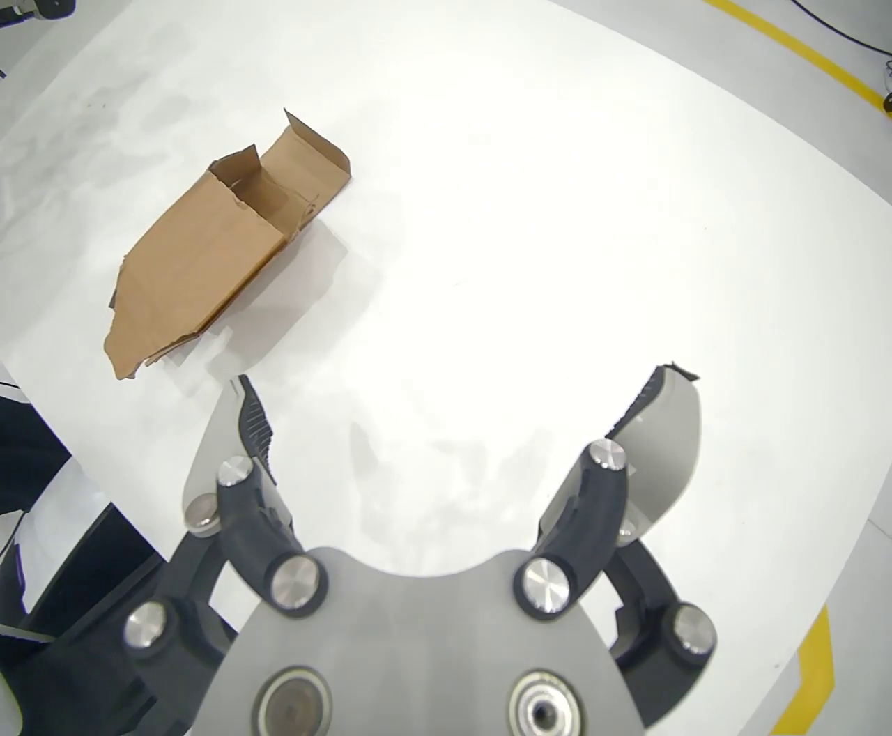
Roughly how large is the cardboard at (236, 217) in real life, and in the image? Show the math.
True span ≈ 22.7 cm
Opposite edges: (106, 351), (318, 134)
Apparent span = √((318 - 106)² + (351 - 134)²) = 303 px
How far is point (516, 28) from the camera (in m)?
0.297
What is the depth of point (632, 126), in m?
0.271
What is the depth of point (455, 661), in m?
0.049
